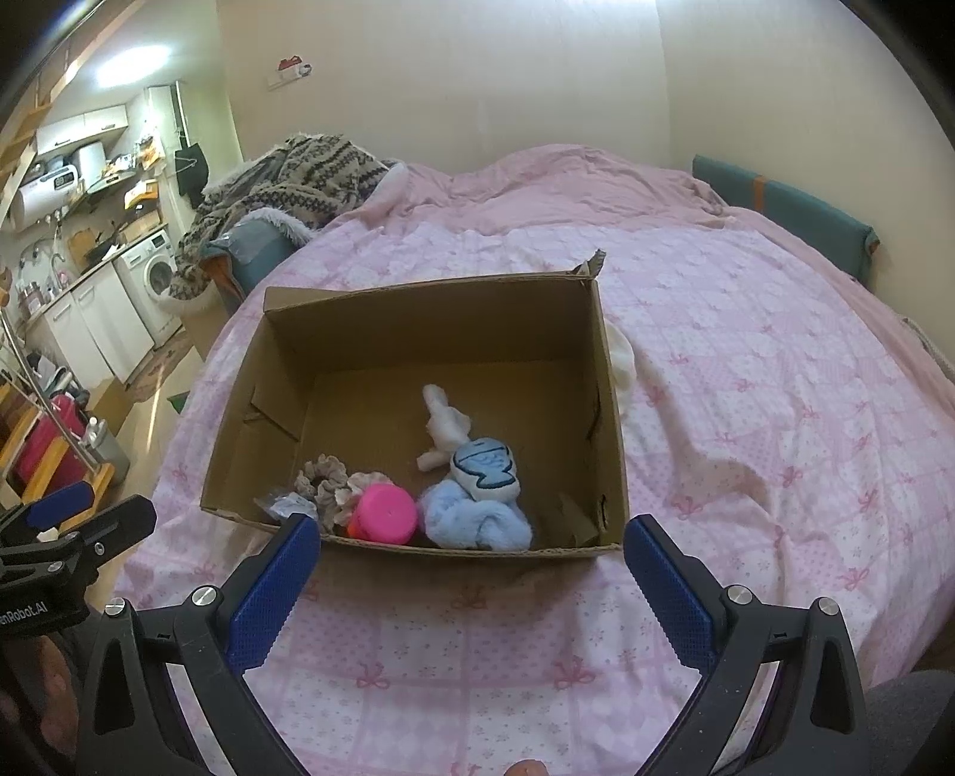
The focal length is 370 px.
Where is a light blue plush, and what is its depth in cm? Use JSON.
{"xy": [455, 521], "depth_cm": 21.6}
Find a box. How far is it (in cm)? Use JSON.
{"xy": [333, 373], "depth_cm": 37.1}
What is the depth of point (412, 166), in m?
1.257
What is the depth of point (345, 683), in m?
0.191
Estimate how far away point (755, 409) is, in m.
0.304
